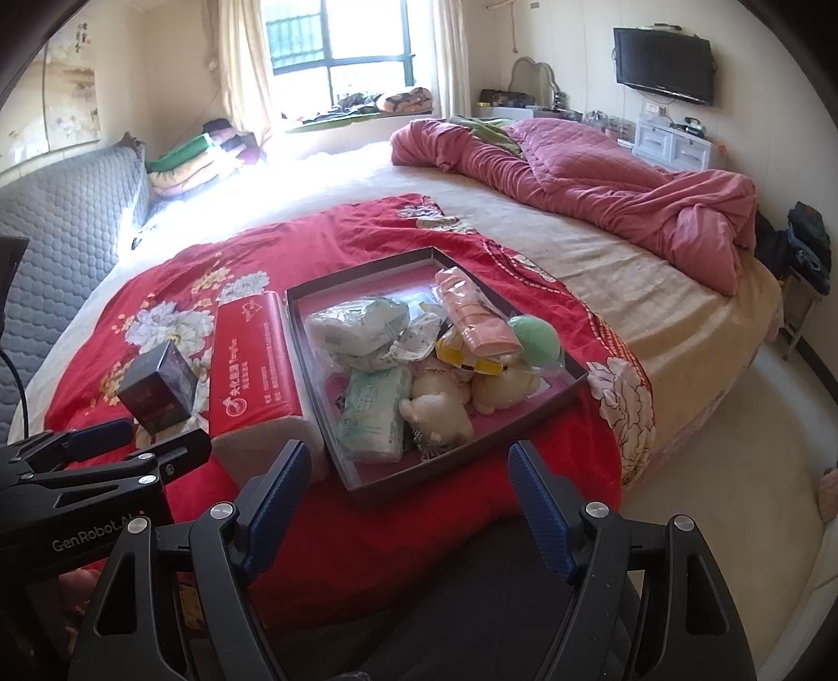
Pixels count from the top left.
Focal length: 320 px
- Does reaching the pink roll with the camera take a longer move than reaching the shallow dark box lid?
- No.
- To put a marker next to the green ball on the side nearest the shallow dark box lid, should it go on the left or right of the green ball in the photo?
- Left.
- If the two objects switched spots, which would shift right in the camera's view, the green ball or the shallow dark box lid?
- The shallow dark box lid.
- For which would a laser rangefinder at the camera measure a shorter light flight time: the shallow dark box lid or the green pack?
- The green pack.
